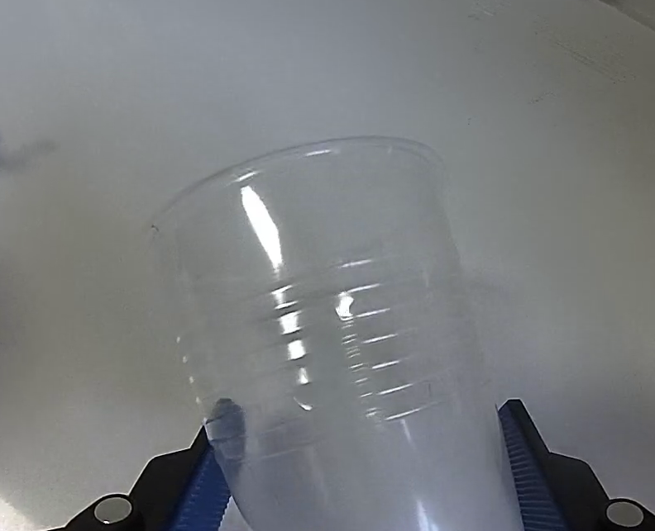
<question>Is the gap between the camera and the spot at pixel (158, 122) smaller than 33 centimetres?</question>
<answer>Yes.</answer>
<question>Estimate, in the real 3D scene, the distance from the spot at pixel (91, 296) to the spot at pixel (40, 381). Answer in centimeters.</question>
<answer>Around 3.2 centimetres.</answer>
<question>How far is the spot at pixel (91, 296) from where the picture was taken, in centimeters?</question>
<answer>Around 15.0 centimetres.</answer>
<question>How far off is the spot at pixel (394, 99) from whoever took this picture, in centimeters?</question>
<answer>Around 20.9 centimetres.</answer>
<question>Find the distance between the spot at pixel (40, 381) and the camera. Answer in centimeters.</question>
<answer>Around 13.5 centimetres.</answer>
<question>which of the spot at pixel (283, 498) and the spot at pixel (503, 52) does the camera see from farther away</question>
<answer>The spot at pixel (503, 52).</answer>
